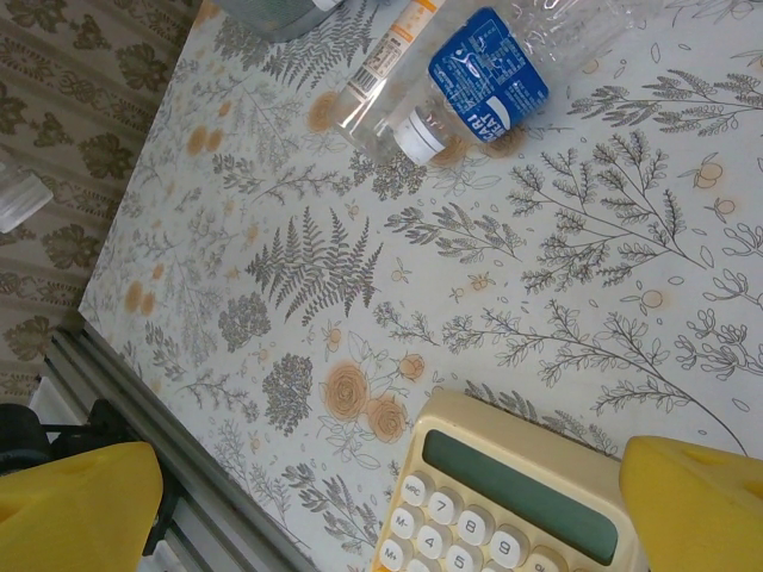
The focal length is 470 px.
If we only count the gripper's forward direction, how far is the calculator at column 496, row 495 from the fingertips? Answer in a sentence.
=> Moving straight along its axis, the tool tip reaches the level of the calculator at column 496, row 495 after 9.7 cm.
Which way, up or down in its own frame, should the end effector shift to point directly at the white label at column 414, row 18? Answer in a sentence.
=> To aim directly at the white label at column 414, row 18, the end effector must shift, in its own frame, up.
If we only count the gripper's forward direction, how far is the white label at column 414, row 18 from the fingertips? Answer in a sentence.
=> Moving straight along its axis, the tool tip reaches the level of the white label at column 414, row 18 after 27.2 cm.
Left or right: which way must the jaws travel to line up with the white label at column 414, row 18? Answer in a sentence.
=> The white label at column 414, row 18 is positioned to the gripper's right.
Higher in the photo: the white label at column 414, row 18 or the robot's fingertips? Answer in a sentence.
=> In the photo, the white label at column 414, row 18 appears higher than the robot's fingertips.
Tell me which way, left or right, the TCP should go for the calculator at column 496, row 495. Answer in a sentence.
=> For alignment with the calculator at column 496, row 495, the direction of travel is right.
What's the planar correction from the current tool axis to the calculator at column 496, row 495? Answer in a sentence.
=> To line the gripper up with the calculator at column 496, row 495 in its own frame, it should move 5.6 cm to the right and 12.2 cm down.
